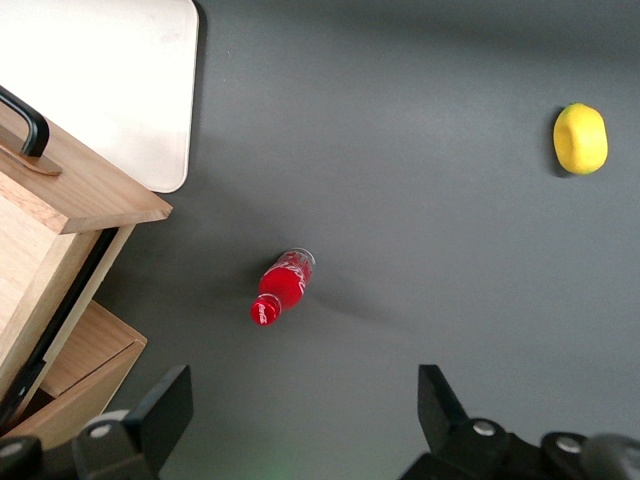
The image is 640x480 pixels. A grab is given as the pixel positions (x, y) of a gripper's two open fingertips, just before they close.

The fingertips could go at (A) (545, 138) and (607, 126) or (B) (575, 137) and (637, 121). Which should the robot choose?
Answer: A

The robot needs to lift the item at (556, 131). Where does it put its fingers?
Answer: [[544, 157], [610, 127]]

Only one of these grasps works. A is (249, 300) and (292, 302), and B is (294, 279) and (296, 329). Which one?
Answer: A

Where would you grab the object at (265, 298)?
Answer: [[251, 289], [290, 315]]

